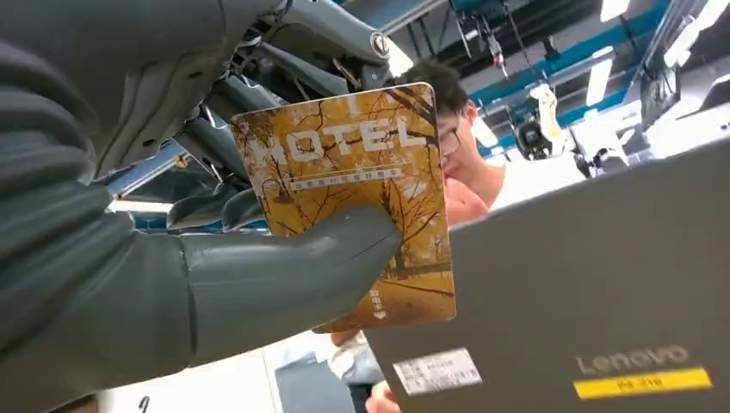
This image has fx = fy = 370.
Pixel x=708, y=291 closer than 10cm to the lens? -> no
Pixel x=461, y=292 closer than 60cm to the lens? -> yes
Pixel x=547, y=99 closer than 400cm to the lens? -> yes
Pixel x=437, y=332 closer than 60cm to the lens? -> yes
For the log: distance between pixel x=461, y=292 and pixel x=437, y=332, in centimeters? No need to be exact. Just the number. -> 4
